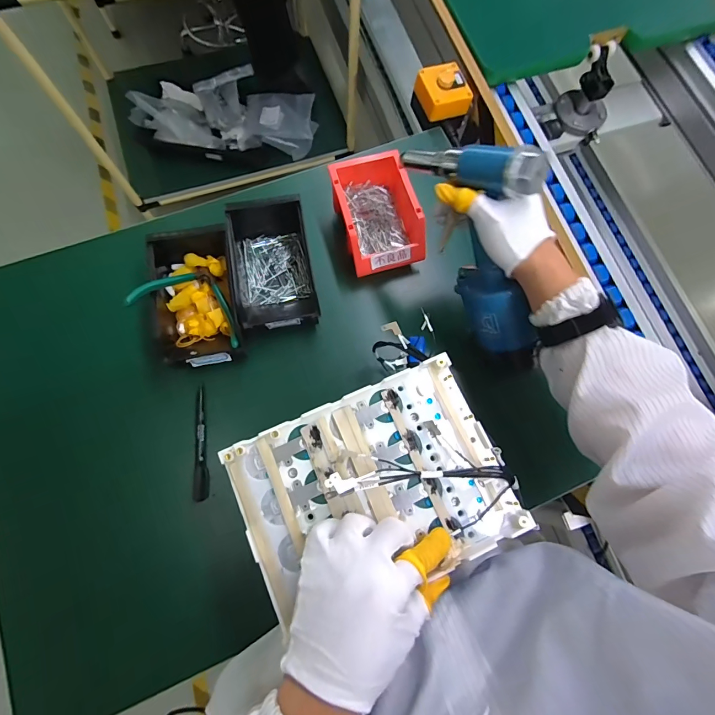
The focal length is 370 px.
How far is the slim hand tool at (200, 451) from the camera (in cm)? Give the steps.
Edge pixels: (201, 386), (200, 502)
Actual size across the line of sight: about 15.1 cm
Apparent size = sqrt((201 - 200)^2 + (502 - 386)^2) = 116 px
Distance from the camera = focal length * actual size / apparent size = 370 * 15.1 / 116 = 48.2 cm
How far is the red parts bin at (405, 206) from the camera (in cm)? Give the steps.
Edge pixels: (360, 156), (397, 268)
Actual size across the line of sight: about 17.4 cm
Apparent size = sqrt((397 - 360)^2 + (268 - 156)^2) = 118 px
Distance from the camera = focal length * actual size / apparent size = 370 * 17.4 / 118 = 54.6 cm
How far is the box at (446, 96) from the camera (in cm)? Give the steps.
Edge pixels: (430, 66), (455, 117)
Actual size across the line of sight: about 10.0 cm
Apparent size = sqrt((455 - 430)^2 + (117 - 66)^2) = 57 px
Distance from the camera = focal length * actual size / apparent size = 370 * 10.0 / 57 = 64.9 cm
